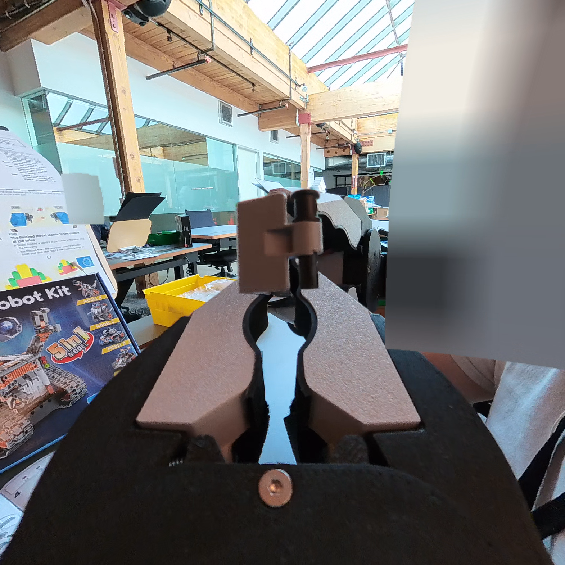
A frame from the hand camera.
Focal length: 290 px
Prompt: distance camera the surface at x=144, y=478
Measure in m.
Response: 0.051 m

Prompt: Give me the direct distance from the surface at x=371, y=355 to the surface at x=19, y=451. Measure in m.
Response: 0.474 m

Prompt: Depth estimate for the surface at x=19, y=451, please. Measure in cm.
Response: 35.1 cm

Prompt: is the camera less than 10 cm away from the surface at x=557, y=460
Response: no

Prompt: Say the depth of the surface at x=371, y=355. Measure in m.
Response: 0.080 m

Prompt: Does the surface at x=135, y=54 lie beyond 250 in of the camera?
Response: no

